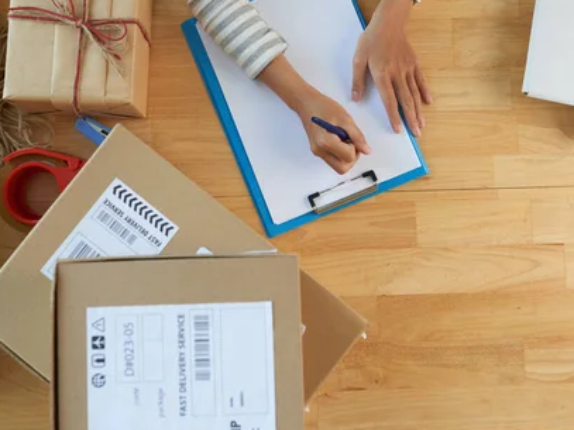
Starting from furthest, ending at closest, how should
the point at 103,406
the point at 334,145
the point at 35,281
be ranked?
the point at 334,145 → the point at 35,281 → the point at 103,406

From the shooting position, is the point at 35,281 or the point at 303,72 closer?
the point at 35,281

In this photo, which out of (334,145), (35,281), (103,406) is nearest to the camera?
(103,406)

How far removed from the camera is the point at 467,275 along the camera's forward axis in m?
0.79

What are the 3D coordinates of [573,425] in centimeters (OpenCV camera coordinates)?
(33, 25, 79)

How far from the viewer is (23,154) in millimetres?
730

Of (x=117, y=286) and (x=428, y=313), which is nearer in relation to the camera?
(x=117, y=286)

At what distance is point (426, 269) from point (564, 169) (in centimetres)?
21

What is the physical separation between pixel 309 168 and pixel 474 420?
1.15 ft

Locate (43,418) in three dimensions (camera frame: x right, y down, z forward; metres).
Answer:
(-0.28, 0.23, 0.75)

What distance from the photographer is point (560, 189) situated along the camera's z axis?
80 centimetres

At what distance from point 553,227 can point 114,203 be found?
0.52 metres

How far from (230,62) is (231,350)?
1.49 ft

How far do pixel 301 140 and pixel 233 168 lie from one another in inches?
3.4

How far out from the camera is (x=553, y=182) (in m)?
0.80

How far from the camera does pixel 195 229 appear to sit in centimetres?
58

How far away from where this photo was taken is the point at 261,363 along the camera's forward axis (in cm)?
41

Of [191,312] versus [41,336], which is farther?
[41,336]

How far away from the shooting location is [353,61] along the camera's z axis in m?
0.78

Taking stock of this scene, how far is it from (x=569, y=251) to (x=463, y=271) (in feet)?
0.42

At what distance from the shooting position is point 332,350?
0.60m

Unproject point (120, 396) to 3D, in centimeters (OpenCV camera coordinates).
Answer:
(-10, 11, 41)

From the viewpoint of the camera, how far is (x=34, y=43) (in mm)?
663
